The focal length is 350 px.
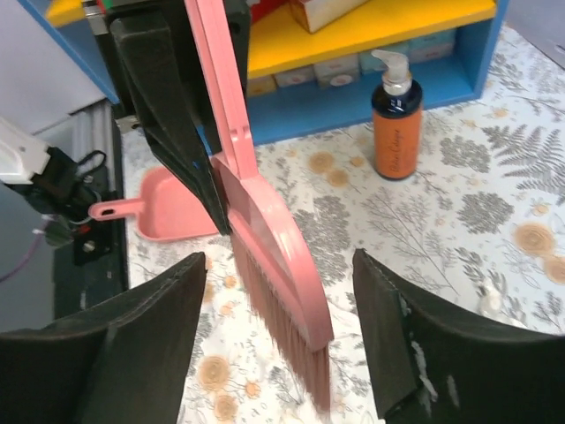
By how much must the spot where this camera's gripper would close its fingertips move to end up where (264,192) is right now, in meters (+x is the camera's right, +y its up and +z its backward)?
(-0.006, 0.029, 0.009)

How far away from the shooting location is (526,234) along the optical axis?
0.401 meters

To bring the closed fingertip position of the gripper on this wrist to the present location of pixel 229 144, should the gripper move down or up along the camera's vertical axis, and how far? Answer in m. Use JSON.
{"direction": "up", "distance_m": 0.049}

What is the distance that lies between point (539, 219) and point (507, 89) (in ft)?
0.692

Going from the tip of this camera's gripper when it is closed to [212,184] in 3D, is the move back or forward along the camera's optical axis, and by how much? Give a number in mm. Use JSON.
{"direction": "forward", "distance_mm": 47}

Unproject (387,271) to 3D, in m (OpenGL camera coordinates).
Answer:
(0.035, -0.019, -0.117)

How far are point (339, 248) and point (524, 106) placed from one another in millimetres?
329

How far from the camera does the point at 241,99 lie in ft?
0.434

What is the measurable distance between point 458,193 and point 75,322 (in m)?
0.464

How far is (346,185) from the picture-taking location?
49.7 cm

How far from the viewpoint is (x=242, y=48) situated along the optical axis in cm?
16.6

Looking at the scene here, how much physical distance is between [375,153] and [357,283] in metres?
0.353

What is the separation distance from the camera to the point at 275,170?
0.544 m

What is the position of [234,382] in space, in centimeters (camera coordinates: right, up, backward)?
(-5.8, -19.9, -41.4)

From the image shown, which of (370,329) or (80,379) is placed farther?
(370,329)

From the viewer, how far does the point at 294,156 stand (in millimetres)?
546

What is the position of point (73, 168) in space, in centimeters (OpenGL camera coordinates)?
(-32.6, 7.4, -53.5)

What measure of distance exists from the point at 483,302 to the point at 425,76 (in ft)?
1.150

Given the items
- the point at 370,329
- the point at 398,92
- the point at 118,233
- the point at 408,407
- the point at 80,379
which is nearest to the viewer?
the point at 80,379

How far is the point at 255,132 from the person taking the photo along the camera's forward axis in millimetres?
579

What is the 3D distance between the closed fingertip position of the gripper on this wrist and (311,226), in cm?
33.6

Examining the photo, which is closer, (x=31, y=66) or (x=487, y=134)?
(x=487, y=134)

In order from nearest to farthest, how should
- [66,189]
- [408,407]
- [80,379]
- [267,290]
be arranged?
[80,379]
[408,407]
[267,290]
[66,189]

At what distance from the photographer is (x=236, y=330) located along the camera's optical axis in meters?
0.443

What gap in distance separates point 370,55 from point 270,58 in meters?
0.176

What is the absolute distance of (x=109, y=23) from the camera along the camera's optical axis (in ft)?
0.469

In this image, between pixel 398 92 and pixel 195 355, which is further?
pixel 195 355
